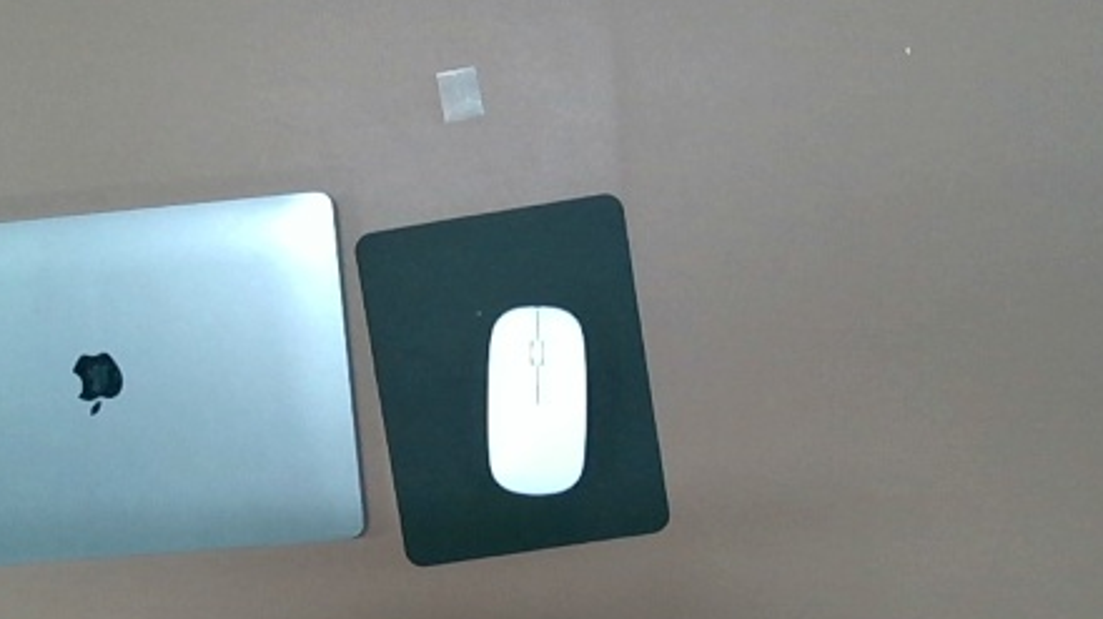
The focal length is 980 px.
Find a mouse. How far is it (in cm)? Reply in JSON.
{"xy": [537, 339], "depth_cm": 57.9}
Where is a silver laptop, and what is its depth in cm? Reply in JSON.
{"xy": [104, 382], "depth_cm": 59.0}
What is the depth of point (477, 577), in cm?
59.7
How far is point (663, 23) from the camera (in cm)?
57.2
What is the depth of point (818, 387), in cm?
58.0
